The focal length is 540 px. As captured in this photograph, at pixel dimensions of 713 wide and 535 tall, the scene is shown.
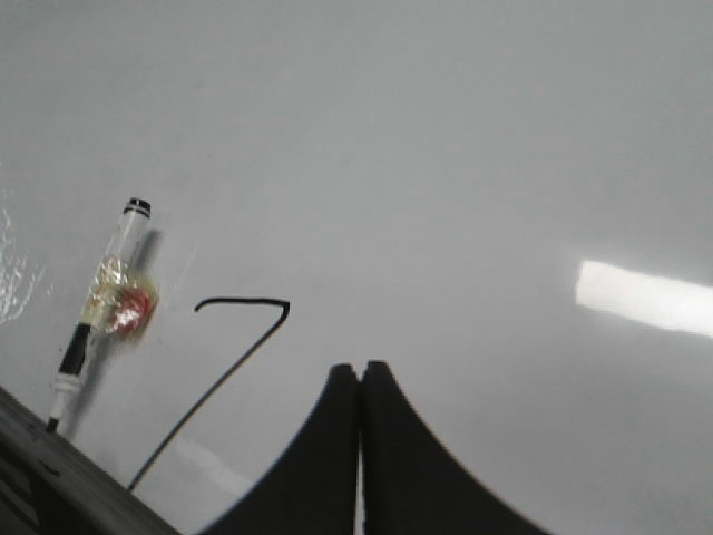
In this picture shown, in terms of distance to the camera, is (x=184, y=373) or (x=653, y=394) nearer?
(x=653, y=394)

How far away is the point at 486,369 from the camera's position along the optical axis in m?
0.236

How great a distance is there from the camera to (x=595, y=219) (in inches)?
9.74

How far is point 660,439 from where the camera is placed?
0.205 meters

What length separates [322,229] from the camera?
0.977 feet

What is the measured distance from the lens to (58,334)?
1.105 ft

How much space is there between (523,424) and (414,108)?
17.9 centimetres

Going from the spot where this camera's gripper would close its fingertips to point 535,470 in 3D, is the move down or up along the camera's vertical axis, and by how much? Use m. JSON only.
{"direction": "down", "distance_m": 0.052}

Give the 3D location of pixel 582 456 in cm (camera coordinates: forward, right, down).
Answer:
(21.1, 8.5, 7.7)

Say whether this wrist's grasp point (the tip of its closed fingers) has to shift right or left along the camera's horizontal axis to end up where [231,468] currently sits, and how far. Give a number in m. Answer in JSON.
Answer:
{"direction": "left", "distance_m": 0.062}

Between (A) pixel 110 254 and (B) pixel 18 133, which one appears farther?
(B) pixel 18 133

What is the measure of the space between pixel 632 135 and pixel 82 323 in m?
0.307

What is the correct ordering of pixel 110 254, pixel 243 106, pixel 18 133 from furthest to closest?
pixel 18 133 → pixel 243 106 → pixel 110 254

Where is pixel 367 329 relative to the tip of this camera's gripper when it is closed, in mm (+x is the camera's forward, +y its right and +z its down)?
(146, 2, 4)

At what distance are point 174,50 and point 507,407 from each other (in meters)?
0.377

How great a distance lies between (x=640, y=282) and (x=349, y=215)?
0.143 metres

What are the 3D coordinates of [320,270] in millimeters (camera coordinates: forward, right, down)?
(287, -21, 8)

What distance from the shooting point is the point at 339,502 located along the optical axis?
2.64 inches

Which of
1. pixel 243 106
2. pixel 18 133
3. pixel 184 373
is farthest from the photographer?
pixel 18 133

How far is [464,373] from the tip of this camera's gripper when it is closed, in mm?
131

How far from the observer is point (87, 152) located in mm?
421

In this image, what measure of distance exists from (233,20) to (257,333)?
26.8 centimetres

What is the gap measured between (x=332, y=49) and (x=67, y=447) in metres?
0.283

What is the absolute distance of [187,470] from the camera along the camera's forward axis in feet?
0.868

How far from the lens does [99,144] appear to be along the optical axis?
420mm

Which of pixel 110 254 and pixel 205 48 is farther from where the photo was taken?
pixel 205 48

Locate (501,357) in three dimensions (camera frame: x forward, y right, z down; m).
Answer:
(0.236, 0.061, 0.044)
